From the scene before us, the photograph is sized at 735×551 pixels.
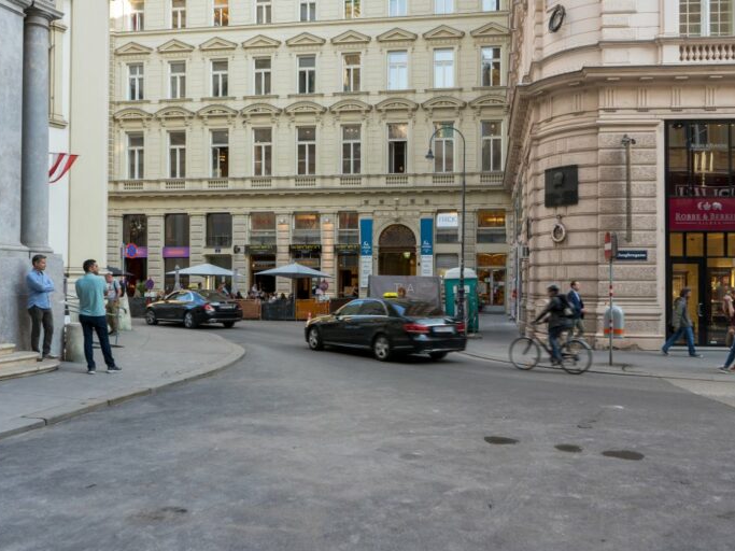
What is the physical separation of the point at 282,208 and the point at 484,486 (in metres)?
36.6

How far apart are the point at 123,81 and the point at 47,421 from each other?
4065 centimetres

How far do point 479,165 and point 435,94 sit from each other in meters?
5.06

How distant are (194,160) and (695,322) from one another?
32766 mm

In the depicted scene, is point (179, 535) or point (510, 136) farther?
point (510, 136)

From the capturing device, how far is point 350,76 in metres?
41.1

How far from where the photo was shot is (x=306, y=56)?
1632 inches

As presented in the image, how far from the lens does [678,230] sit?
17.8 m

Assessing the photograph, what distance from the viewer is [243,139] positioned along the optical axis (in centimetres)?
4186

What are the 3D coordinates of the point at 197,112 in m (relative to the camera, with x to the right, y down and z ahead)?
(-10.80, -10.36, 42.32)

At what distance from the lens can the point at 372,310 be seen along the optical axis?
15829 millimetres

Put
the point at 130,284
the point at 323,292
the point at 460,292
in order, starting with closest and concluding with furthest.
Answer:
1. the point at 460,292
2. the point at 323,292
3. the point at 130,284

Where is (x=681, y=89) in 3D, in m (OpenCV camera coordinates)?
(8.51, -5.03, 17.77)

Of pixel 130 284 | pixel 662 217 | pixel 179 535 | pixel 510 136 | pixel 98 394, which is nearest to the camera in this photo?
pixel 179 535

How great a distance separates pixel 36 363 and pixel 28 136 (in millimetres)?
4145

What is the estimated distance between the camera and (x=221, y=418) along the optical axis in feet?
26.7

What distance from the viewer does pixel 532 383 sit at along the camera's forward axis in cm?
1169

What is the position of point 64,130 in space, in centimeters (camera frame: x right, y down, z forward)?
(-880, -420, 1939)

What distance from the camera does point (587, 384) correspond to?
11.7 metres

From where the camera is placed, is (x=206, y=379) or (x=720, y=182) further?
(x=720, y=182)

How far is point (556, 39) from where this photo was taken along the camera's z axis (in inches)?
752

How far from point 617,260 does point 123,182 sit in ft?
113

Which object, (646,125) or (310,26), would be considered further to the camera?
(310,26)
